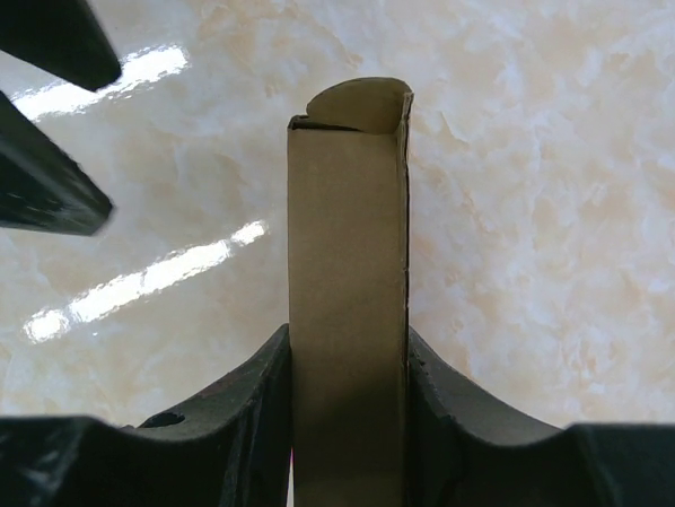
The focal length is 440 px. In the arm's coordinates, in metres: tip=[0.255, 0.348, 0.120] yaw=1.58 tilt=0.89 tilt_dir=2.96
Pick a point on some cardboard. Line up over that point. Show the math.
Cardboard: at (347, 146)
Going straight down, the gripper lands at: (350, 334)
Error right in the picture: about -0.009 m
Error up in the picture: about 0.054 m
Picture right, in the arm's axes = (cos(yaw), sin(yaw)) = (cos(1.58), sin(1.58)) = (-0.009, 1.000)
Picture up, in the arm's axes = (-sin(yaw), cos(yaw)) = (-1.000, -0.009)
Move = error right * picture right + error up * picture up = -0.009 * (-0.009, 1.000) + 0.054 * (-1.000, -0.009) = (-0.054, -0.009) m
Goal = tip + move = (0.255, 0.348) + (-0.054, -0.009) = (0.201, 0.339) m
Length of the move = sqrt((-0.054)^2 + (-0.009)^2) = 0.055 m
Lined up already (within 0.02 m)? 0.055 >= 0.02, so no
